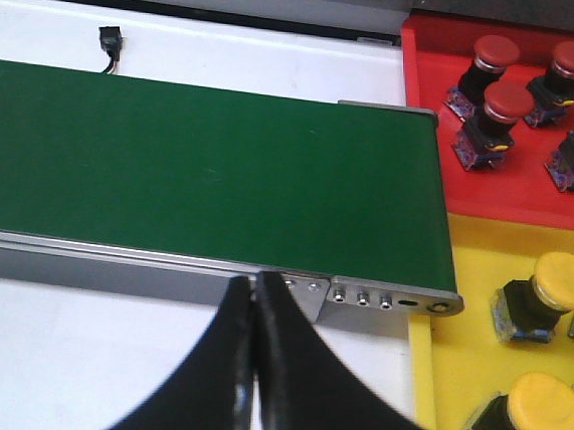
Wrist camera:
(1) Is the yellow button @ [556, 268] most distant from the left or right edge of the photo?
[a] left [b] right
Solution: a
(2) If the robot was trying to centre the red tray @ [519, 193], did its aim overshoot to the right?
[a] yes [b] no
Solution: b
